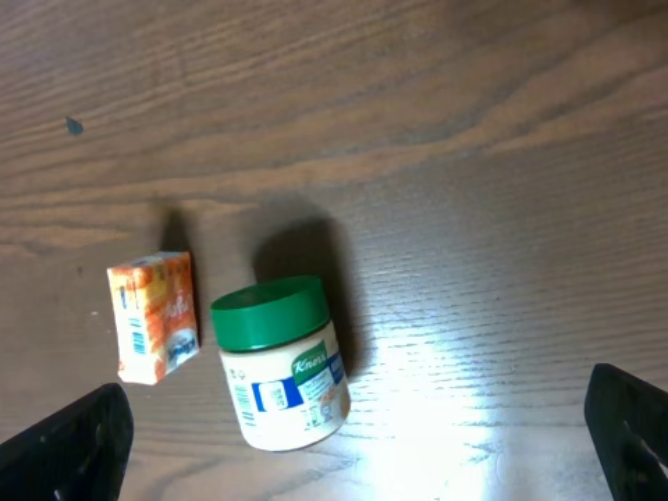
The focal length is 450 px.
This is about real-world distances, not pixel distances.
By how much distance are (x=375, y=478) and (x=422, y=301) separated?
130mm

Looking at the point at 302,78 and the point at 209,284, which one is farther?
the point at 209,284

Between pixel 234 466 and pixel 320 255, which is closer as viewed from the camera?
pixel 320 255

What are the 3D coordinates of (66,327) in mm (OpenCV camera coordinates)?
(-212, 61, 361)

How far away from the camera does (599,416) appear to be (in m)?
0.089

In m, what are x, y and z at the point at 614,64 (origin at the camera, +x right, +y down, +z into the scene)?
(0.137, -0.091, 0.215)

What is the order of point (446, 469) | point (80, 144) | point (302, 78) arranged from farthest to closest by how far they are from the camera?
point (80, 144) > point (446, 469) > point (302, 78)

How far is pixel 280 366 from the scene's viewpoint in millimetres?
231

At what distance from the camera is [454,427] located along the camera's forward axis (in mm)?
278

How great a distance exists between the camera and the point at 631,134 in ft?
0.716

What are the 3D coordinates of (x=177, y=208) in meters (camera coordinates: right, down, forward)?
(-0.105, -0.029, 0.307)

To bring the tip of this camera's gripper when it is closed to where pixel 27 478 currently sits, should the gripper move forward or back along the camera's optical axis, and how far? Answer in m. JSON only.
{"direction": "back", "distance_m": 0.026}

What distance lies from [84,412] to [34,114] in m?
0.325

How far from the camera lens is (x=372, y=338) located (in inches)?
11.13

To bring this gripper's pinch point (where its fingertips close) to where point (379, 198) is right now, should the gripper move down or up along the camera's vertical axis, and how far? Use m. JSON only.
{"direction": "up", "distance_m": 0.065}

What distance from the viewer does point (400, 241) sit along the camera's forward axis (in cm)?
26.5

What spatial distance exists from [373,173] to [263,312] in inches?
3.97

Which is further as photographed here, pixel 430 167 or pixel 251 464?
pixel 251 464

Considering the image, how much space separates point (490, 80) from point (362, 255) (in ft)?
0.393

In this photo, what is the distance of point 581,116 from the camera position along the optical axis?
22.3cm

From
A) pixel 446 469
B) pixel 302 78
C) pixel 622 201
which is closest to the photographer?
pixel 622 201

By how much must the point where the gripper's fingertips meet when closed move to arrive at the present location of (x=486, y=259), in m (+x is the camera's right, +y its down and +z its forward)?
(0.083, -0.029, 0.157)

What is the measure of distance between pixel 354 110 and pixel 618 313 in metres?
0.182

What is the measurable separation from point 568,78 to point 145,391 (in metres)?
0.351

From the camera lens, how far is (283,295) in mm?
238

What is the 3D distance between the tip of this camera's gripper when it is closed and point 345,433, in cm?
22.6

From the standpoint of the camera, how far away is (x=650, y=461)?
0.260 feet
